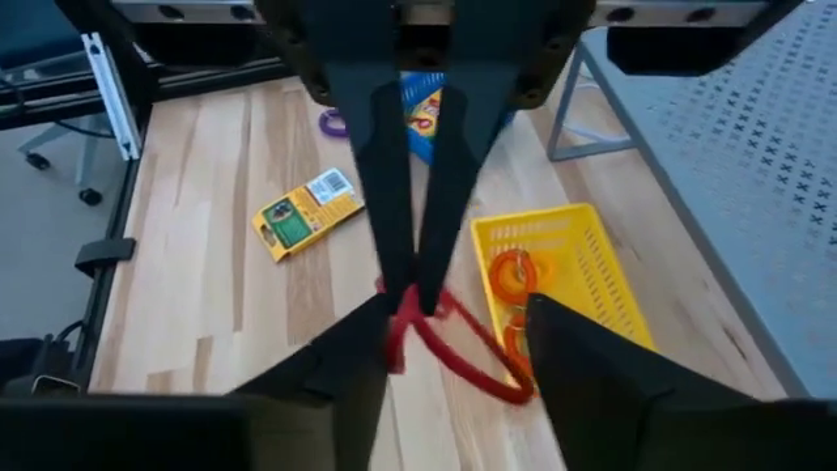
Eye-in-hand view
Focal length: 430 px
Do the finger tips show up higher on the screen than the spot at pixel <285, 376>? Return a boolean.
True.

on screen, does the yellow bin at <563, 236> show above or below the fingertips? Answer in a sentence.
The yellow bin at <563, 236> appears above the fingertips in the image.

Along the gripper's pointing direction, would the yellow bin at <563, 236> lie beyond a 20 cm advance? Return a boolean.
True

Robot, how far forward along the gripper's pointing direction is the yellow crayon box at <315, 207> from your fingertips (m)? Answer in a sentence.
In the pointing direction, the distance still to close between the jaws and the yellow crayon box at <315, 207> is 0.354 m.

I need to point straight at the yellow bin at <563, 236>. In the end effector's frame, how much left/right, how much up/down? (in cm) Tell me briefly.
The gripper should go 12.6 cm right and 8.5 cm down.

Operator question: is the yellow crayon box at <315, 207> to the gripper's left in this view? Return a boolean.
True

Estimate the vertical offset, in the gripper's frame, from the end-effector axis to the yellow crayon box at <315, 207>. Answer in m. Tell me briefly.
Go 0.077 m down.

